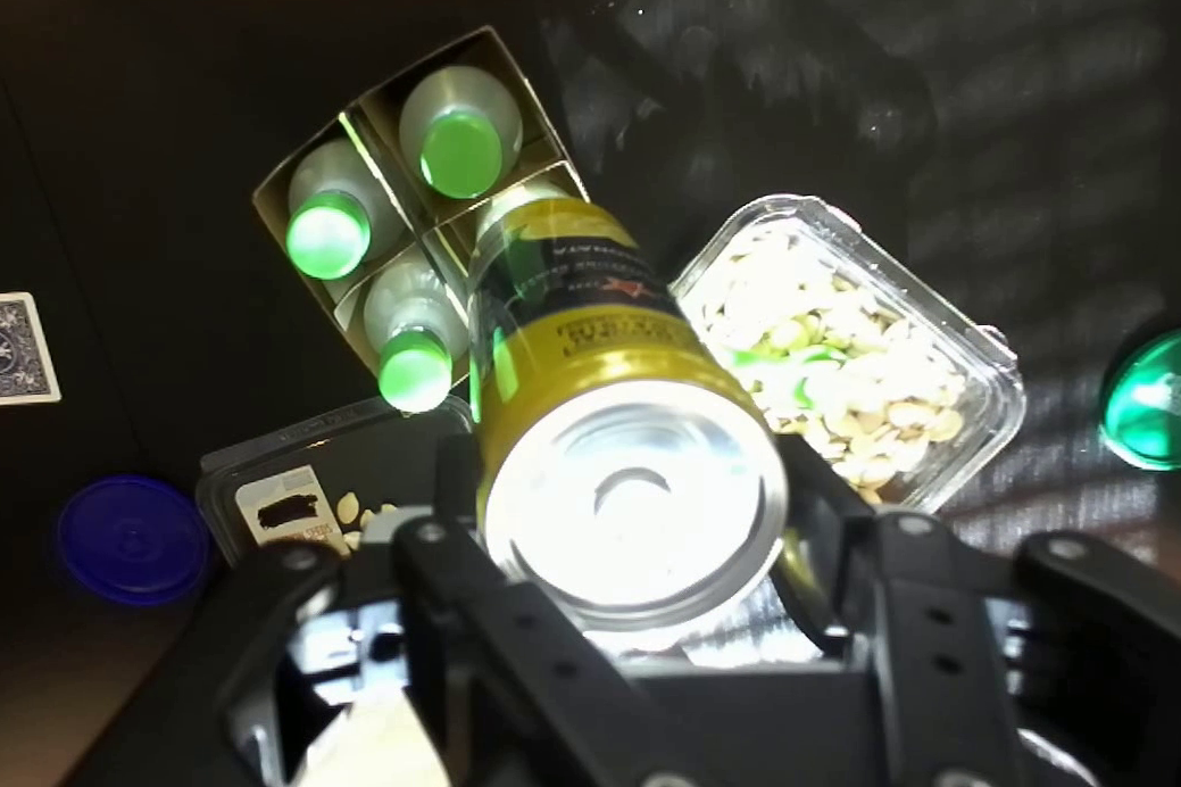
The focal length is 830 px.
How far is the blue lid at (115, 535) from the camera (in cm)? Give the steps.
Physical span ≈ 8.9 cm
Endpoints: (59, 522), (206, 558)
Apparent span = √((206 − 59)² + (558 − 522)²) = 151 px
Depth = focal length × physical span ÷ apparent span = 830 × 8.9 ÷ 151 = 48.9 cm
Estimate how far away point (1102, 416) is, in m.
0.472
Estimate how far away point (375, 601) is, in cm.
11.6
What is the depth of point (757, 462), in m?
0.153
